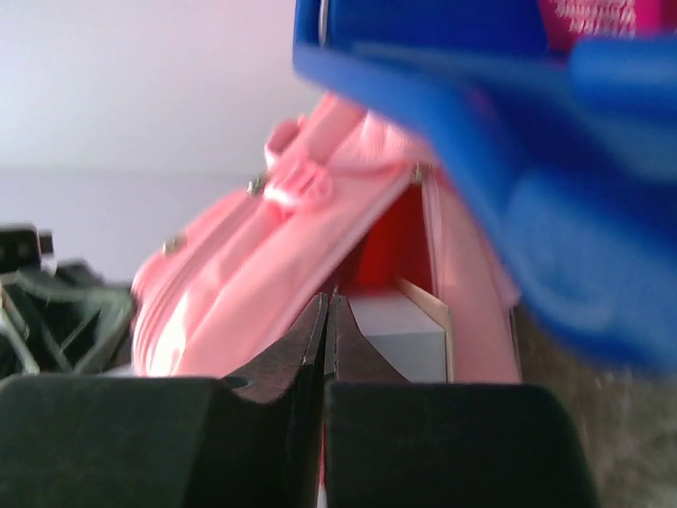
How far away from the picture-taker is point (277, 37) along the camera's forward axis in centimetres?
49.7

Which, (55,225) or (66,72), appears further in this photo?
(55,225)

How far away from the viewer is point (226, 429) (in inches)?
1.45

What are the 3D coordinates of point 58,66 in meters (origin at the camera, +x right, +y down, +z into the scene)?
(-0.360, -0.232, 0.514)

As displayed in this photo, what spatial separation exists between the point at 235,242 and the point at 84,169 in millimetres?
703

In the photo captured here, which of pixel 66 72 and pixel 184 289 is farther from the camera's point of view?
pixel 66 72

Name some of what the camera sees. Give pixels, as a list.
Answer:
- bag (243, 285)

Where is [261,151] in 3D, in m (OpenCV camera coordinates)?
(-0.161, -0.189, 0.788)

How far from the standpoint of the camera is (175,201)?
0.80 m

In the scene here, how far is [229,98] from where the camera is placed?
0.62 m

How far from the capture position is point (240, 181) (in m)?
0.85

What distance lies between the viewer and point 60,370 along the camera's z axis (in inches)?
11.90

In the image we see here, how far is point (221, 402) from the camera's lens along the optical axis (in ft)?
0.12

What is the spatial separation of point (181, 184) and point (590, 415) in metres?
0.76

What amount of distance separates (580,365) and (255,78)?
20.46 inches

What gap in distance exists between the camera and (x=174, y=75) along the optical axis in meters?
0.55

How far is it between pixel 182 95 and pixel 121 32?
0.13 metres

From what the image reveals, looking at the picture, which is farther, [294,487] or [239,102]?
[239,102]
